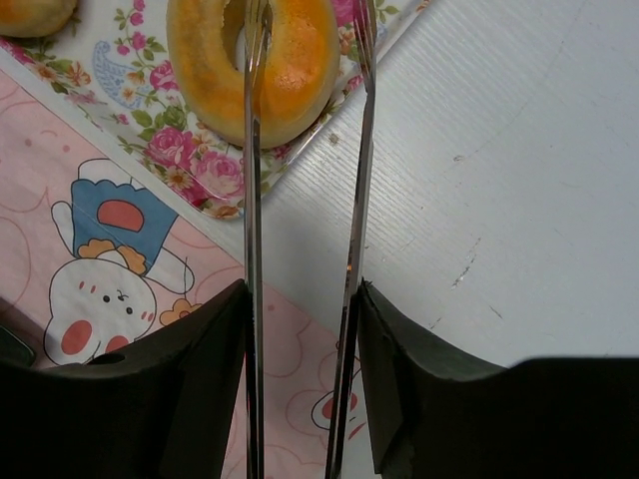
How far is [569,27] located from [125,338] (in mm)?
318

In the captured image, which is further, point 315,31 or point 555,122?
point 555,122

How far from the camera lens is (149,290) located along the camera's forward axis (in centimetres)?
23.3

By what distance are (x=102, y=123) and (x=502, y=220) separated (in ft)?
0.771

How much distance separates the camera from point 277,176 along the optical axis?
0.214 meters

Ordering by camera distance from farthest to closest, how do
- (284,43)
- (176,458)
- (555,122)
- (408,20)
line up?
1. (555,122)
2. (408,20)
3. (284,43)
4. (176,458)

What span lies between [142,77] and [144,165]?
0.052 metres

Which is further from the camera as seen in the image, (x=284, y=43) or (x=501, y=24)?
(x=501, y=24)

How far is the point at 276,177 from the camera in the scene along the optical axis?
0.214m

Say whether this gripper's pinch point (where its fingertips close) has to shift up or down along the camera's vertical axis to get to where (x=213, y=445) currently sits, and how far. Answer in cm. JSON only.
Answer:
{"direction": "down", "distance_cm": 3.4}

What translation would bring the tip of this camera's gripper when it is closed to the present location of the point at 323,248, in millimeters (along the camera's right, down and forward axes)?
(9, -14, 85)

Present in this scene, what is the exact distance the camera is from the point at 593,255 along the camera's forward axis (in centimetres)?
23.7

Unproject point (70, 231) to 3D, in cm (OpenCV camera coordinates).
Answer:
(-14.8, -0.8, 22.9)

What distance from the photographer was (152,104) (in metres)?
0.222

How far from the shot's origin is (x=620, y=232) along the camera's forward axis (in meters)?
0.235

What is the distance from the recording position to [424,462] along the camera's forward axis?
6.5 centimetres

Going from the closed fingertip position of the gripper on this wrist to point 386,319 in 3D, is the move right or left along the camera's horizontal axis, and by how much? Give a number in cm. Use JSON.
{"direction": "right", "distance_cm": 2.4}

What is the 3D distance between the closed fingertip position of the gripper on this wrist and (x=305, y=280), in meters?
0.086

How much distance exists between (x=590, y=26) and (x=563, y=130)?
0.194ft

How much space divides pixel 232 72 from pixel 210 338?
0.139 meters

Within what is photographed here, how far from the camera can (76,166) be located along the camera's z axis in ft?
0.741

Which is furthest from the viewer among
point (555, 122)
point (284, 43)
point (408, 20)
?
point (555, 122)

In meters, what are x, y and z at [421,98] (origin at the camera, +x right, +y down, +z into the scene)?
(0.059, -0.085, 0.225)

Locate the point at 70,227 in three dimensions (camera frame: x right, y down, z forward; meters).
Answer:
(-0.148, -0.011, 0.229)

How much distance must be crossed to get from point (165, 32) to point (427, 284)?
210 mm

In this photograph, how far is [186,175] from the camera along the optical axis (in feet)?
0.737

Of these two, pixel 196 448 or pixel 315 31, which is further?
pixel 315 31
